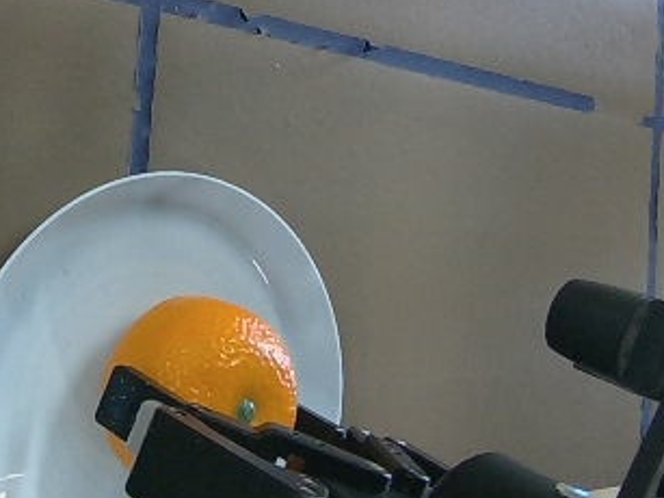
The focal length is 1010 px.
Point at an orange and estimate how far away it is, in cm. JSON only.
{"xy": [204, 347], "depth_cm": 37.1}
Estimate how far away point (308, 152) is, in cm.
47.0
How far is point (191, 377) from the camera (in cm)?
36.5
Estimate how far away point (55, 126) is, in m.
0.391
